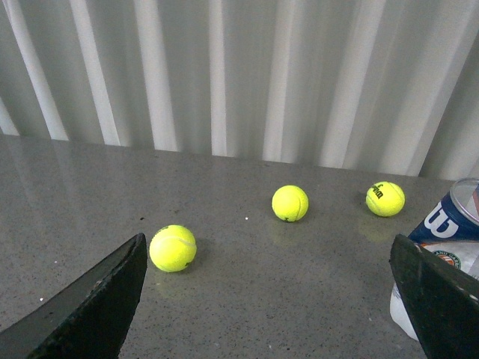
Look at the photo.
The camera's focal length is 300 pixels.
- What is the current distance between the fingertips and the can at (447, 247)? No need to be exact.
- Distance is 30 cm.
